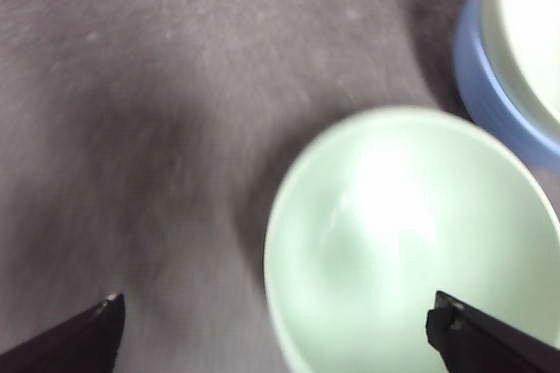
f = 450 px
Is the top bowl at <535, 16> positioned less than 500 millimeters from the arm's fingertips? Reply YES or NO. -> YES
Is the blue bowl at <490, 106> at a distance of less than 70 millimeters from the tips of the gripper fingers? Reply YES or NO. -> NO
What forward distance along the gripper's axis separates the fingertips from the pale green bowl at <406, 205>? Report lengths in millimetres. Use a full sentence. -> The pale green bowl at <406, 205> lies ahead of the gripper tips, along the gripper axis, by 117 millimeters.
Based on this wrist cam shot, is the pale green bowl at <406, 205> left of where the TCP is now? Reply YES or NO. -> NO
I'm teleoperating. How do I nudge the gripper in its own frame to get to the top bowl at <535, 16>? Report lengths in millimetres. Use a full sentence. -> You'd move 166 millimeters to the right, 90 millimeters up and 206 millimeters forward.
